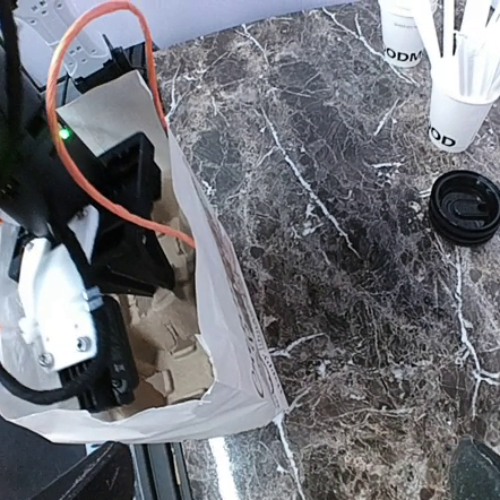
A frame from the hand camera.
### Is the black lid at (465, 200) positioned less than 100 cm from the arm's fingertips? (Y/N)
Y

